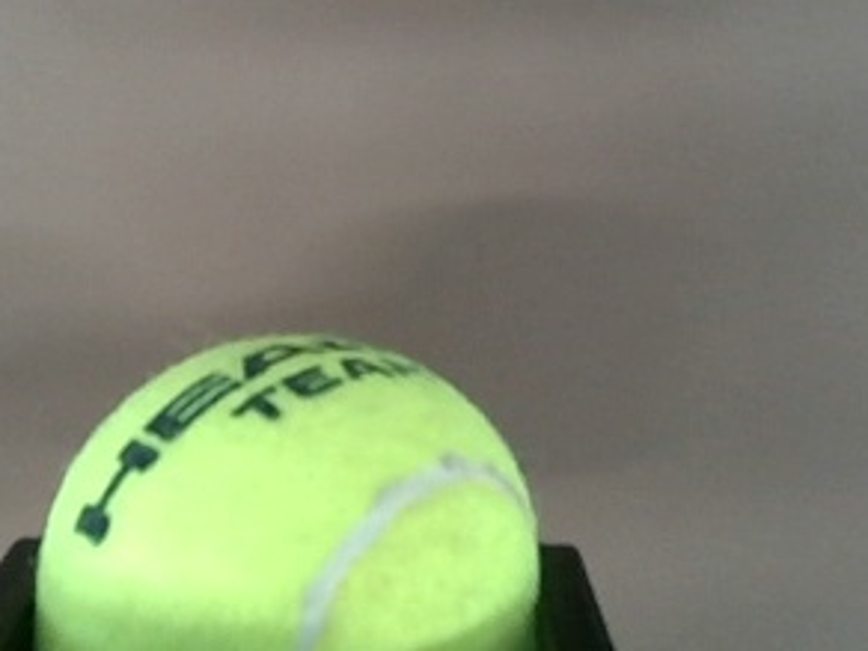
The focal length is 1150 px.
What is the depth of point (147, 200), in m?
0.224
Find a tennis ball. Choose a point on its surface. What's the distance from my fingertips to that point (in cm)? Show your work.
Where the fingertips would meet: pixel (303, 598), depth ≈ 16.4 cm
Tennis ball: pixel (289, 569), depth ≈ 12.5 cm
Ahead = object depth - fingertip depth = 12.5 - 16.4 = -3.9 cm
Right of the fingertips ≈ 0.1 cm
Down from the fingertips ≈ -1.7 cm
Distance = √(ahead² + right² + down²) = √((-3.9)² + 0.1² + (-1.7)²) = 4.3 cm
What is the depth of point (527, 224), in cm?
23.5
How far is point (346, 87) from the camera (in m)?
0.222
